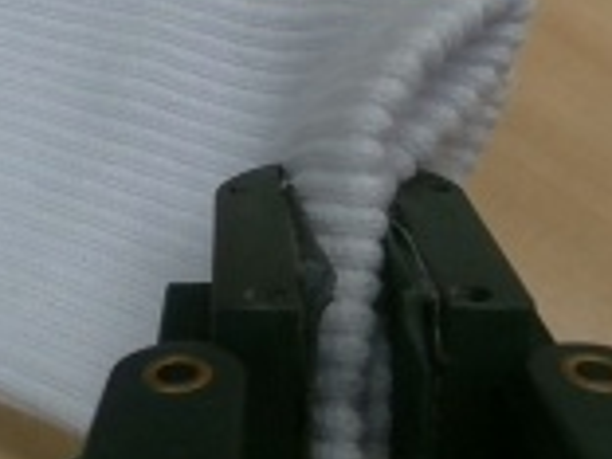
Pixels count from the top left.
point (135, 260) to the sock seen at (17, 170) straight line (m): 0.029
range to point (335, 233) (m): 0.093
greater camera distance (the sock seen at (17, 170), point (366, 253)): sock seen at (17, 170)
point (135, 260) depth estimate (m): 0.111
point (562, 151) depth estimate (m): 0.160
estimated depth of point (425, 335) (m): 0.078
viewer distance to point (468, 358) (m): 0.076
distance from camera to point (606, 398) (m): 0.070
